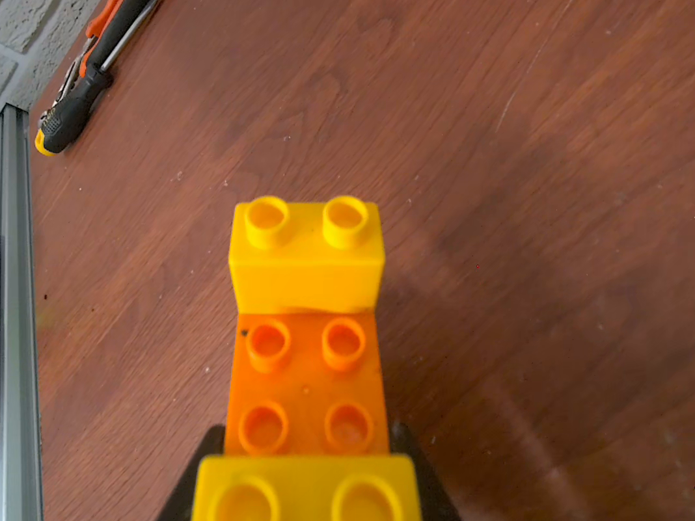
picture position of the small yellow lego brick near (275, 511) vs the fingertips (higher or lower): lower
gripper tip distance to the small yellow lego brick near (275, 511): 1.6 inches
